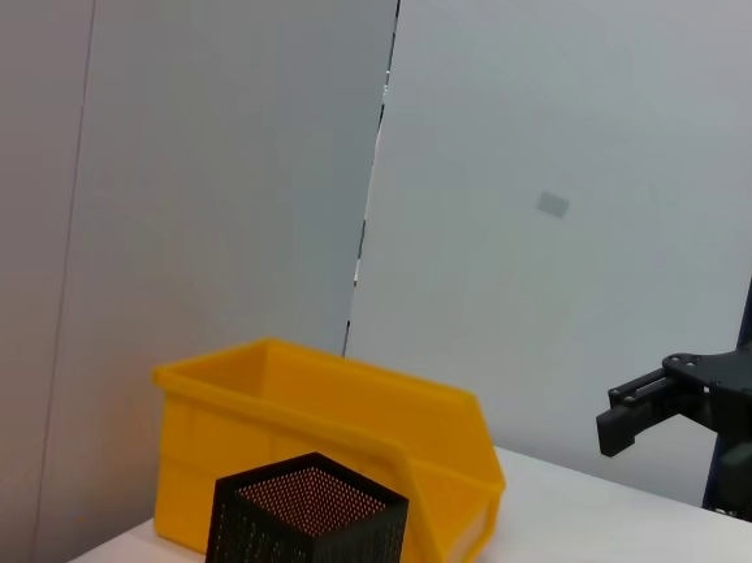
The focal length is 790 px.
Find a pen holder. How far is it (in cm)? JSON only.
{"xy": [306, 511], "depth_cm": 44.8}
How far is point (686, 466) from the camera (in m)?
0.805
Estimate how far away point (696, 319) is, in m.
0.789
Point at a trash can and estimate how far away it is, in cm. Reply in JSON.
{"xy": [324, 440], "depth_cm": 47.4}
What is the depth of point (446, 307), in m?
0.847
